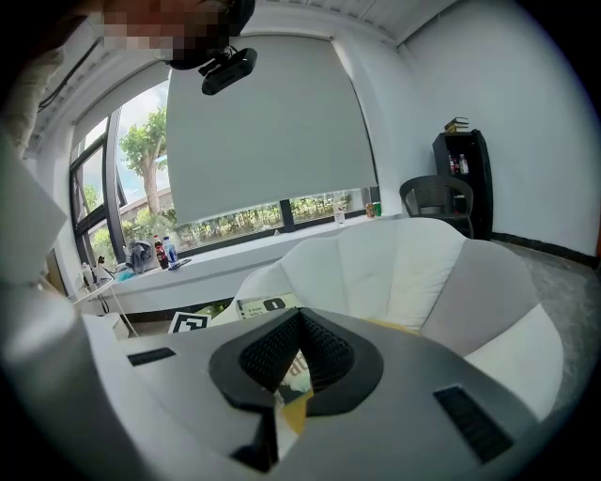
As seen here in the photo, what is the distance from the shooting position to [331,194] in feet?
4.073

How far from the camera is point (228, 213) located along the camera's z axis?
108.0 cm

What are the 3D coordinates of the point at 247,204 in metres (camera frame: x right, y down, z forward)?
(-0.374, -0.250, 0.962)

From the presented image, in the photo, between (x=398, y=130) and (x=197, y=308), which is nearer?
(x=197, y=308)

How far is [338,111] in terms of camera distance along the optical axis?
979mm

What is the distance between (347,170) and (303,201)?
46.3 centimetres

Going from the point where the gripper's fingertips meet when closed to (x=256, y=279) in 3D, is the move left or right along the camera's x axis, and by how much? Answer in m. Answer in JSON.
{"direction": "left", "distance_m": 0.146}

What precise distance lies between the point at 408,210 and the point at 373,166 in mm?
570

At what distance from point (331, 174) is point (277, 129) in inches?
21.71

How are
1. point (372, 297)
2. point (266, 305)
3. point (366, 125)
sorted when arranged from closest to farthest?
1. point (266, 305)
2. point (372, 297)
3. point (366, 125)

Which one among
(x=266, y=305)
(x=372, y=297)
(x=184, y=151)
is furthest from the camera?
(x=184, y=151)

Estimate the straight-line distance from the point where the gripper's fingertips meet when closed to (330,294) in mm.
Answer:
397

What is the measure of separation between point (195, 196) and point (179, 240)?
1.631 feet

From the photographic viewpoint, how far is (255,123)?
0.862 metres

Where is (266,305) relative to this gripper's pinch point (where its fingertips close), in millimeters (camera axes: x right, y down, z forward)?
(-78, 114, 226)

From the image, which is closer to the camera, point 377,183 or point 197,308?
point 197,308

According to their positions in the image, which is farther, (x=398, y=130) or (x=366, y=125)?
(x=366, y=125)

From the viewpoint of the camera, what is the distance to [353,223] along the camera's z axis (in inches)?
39.73

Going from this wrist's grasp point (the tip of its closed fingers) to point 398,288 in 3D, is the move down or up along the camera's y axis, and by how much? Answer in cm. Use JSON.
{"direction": "down", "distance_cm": 10.6}

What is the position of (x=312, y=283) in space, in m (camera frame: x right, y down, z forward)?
(0.043, 0.155, 0.485)

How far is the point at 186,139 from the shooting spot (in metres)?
0.757

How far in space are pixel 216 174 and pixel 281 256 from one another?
0.746m

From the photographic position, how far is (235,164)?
89.3 centimetres

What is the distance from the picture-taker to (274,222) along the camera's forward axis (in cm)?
118.2

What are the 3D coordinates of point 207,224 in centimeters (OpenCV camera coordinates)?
(-77.9, -12.9, 106.4)

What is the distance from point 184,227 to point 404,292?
152.2 centimetres

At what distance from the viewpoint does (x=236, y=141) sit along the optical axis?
85.9 centimetres
